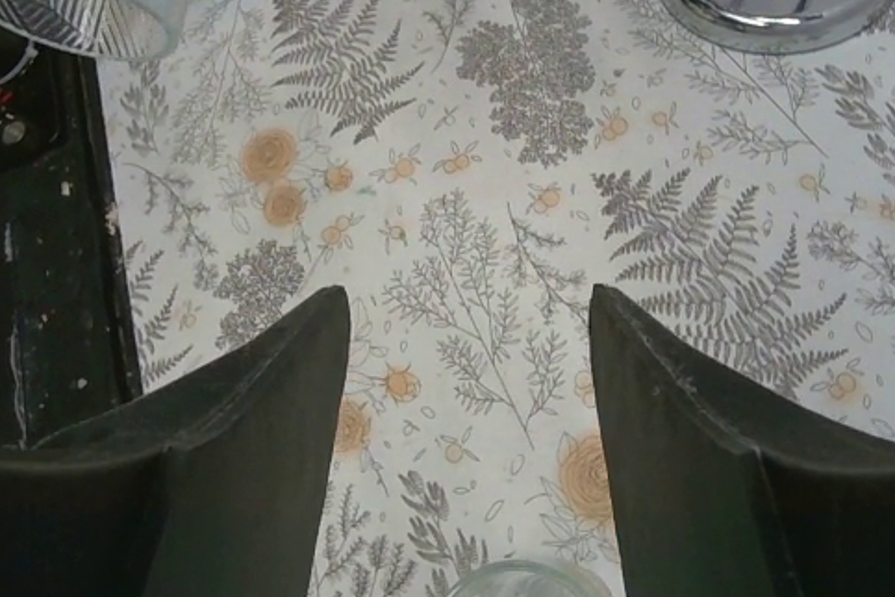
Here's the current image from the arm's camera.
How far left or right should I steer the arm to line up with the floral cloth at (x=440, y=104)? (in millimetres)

22 millimetres to the left.

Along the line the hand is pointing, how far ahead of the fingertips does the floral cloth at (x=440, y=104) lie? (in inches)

10.6 inches.

